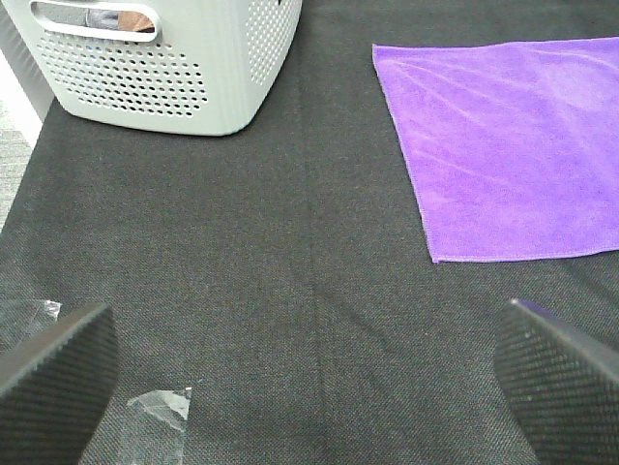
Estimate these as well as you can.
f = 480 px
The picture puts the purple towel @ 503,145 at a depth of 50.8 centimetres.
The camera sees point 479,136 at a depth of 51.8 centimetres.
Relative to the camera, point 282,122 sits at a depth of 54.1 centimetres.
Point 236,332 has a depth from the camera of 38.5 centimetres.
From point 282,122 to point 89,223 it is 22.7 centimetres.
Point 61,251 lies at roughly 43.8 centimetres from the camera.
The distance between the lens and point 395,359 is 36.8 centimetres.
